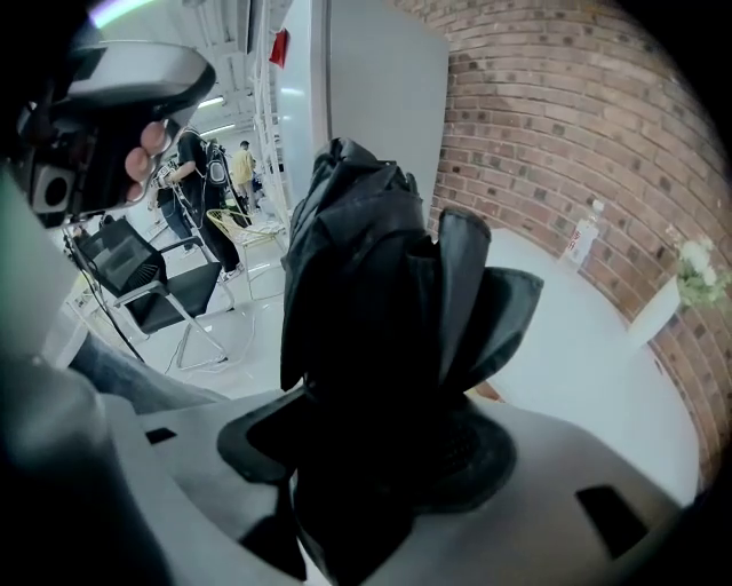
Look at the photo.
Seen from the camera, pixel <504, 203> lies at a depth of 485 millimeters.
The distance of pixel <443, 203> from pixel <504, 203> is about 291 millimeters.
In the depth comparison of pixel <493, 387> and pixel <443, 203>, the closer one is pixel <493, 387>.
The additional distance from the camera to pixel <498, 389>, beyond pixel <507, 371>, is 41 millimeters.
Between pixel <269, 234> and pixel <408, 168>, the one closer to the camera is pixel <408, 168>.
